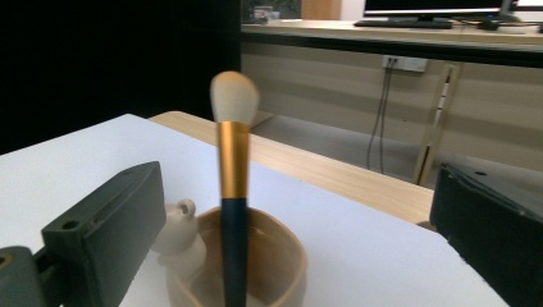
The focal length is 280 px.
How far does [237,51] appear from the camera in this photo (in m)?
1.268

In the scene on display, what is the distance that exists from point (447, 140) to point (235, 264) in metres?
1.356

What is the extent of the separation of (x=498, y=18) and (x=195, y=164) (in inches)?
60.13

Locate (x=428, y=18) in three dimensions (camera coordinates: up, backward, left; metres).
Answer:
(0.681, -1.383, -0.793)

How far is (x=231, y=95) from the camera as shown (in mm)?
164

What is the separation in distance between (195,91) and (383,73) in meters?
0.831

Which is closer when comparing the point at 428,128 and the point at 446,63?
the point at 446,63

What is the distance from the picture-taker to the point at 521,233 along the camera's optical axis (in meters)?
0.061

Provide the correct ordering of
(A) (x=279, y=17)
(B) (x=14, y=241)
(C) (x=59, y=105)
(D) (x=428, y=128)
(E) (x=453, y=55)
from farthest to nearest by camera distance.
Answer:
(A) (x=279, y=17) → (D) (x=428, y=128) → (E) (x=453, y=55) → (C) (x=59, y=105) → (B) (x=14, y=241)

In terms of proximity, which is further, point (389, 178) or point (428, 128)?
point (428, 128)

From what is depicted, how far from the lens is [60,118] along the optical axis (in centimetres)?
73.7

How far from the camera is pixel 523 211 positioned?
2.40 inches

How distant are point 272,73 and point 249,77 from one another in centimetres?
16.9

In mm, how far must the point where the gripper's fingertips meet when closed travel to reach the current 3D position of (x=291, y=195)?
199

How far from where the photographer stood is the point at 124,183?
7.4cm

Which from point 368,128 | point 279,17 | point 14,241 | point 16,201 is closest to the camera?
point 14,241

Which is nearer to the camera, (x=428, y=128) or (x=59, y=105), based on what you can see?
(x=59, y=105)

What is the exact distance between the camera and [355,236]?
25.2 centimetres

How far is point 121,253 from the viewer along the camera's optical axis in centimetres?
6.5

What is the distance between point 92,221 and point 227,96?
0.385 feet

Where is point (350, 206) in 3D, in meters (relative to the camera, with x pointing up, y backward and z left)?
(-0.055, -0.288, -0.083)

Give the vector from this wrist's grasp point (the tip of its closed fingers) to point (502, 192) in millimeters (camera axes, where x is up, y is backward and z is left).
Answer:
(-1, 44, -49)

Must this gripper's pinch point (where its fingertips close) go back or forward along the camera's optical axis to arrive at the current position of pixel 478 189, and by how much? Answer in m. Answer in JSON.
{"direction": "back", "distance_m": 0.040}

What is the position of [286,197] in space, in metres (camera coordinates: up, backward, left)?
(-0.048, -0.305, -0.017)

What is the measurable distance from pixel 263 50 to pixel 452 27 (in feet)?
2.952

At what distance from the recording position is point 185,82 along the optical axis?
1.077 metres

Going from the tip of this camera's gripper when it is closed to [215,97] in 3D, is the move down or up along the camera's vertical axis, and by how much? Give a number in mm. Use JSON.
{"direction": "up", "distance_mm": 42}
